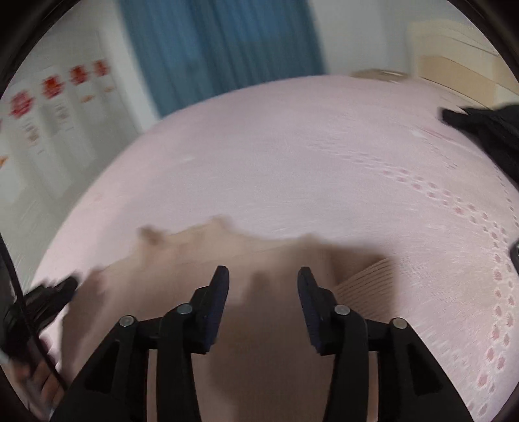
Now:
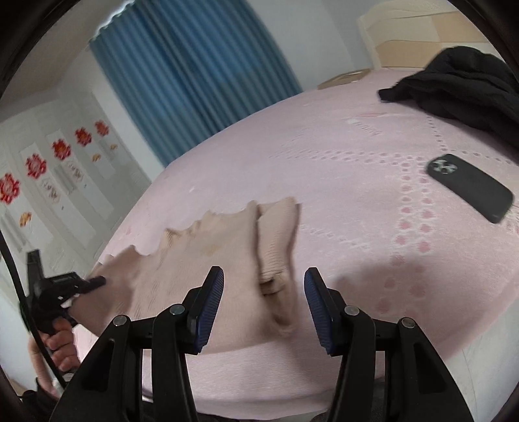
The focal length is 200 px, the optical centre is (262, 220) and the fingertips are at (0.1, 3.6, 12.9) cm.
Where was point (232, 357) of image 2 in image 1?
out of view
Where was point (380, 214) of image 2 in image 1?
[481, 313]
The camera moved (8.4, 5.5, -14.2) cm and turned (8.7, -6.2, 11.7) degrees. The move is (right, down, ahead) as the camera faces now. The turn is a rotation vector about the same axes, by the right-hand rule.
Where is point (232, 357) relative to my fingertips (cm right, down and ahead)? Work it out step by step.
In image 1: out of view, so can't triangulate
Estimated depth ≈ 14.6 cm
Right of the camera ≈ -2.7 cm
Down from the camera ≈ 12.1 cm
Offset = (right, down, depth) − fingertips = (-2.7, 12.1, 14.6) − (0.1, 3.6, 12.9) = (-2.8, 8.5, 1.7) cm
Is that point where the fingertips would close? no
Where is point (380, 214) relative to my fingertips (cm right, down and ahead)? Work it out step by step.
In image 1: (481, 313)
Lens distortion: too large to triangulate
Estimated depth ≈ 18.3 cm
Right of the camera ≈ 12.3 cm
Down from the camera ≈ -0.7 cm
Offset = (right, down, depth) − fingertips = (12.3, -0.7, 18.3) − (0.1, 3.6, 12.9) = (12.2, -4.3, 5.4) cm
Is that point where the fingertips would close? no
